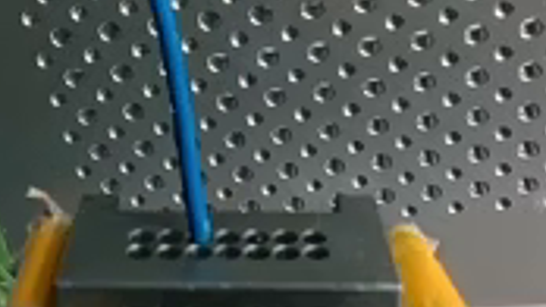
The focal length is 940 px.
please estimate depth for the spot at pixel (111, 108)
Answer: 38.8 cm
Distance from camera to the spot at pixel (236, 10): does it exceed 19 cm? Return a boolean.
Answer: true
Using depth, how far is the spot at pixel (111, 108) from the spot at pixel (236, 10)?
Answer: 7.1 cm
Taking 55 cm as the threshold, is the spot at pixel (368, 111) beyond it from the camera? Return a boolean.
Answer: false
